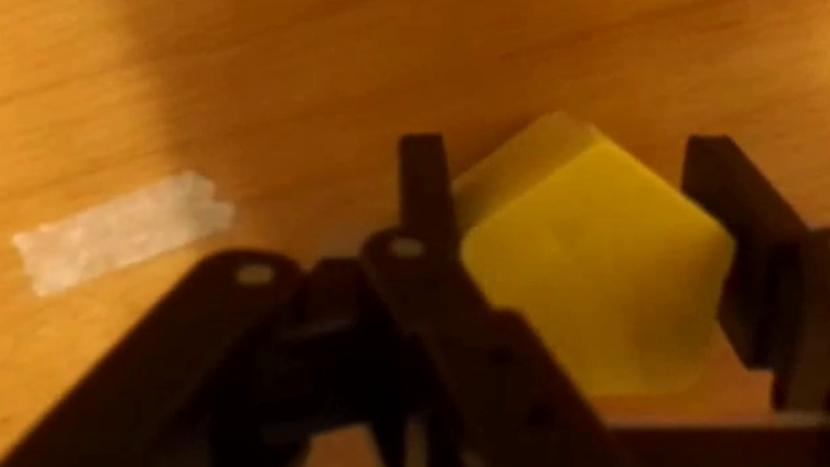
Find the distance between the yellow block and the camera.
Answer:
0.15 metres
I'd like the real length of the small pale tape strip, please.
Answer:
0.04 metres
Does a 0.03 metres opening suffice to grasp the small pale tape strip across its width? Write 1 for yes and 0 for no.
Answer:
1
